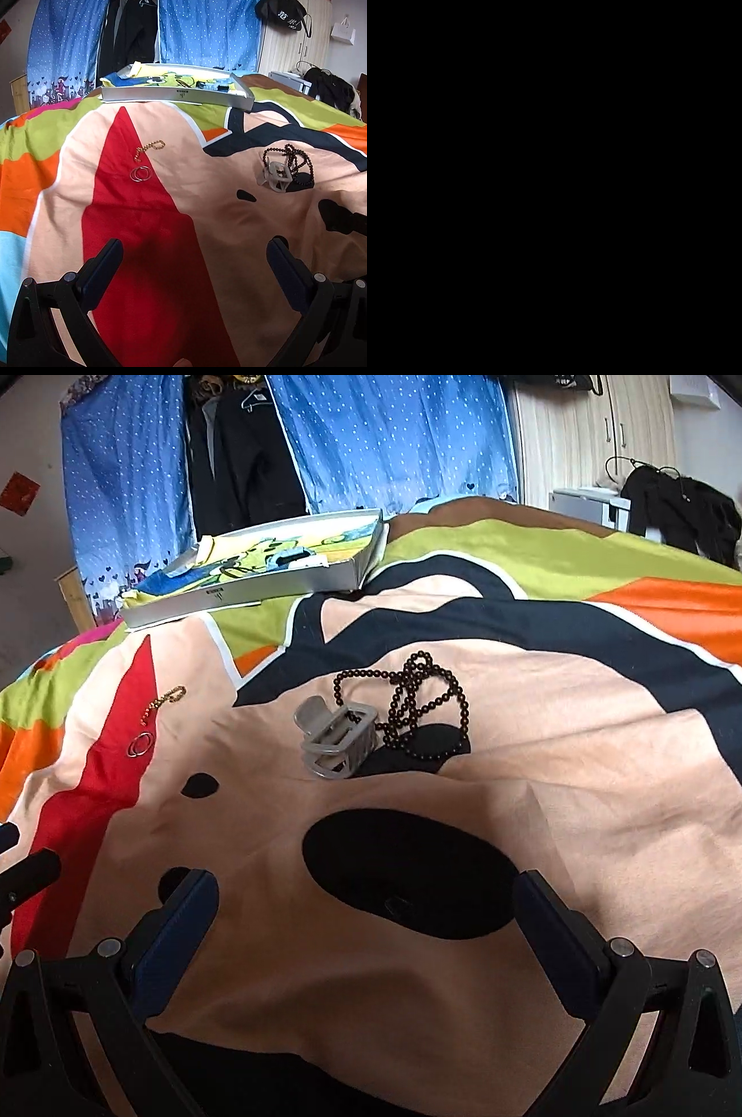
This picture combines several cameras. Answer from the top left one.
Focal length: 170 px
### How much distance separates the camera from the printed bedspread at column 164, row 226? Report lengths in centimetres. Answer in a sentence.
In camera coordinates, the printed bedspread at column 164, row 226 has a depth of 17.4 cm.

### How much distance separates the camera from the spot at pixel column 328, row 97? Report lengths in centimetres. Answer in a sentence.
In camera coordinates, the spot at pixel column 328, row 97 has a depth of 63.9 cm.

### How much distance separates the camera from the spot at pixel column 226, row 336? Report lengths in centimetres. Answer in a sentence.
In camera coordinates, the spot at pixel column 226, row 336 has a depth of 9.3 cm.

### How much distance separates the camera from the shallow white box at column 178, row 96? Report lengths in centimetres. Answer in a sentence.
In camera coordinates, the shallow white box at column 178, row 96 has a depth of 33.5 cm.

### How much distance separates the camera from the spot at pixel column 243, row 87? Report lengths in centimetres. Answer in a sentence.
In camera coordinates, the spot at pixel column 243, row 87 has a depth of 40.6 cm.

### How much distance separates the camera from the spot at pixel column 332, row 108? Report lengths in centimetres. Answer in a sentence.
In camera coordinates, the spot at pixel column 332, row 108 has a depth of 47.2 cm.

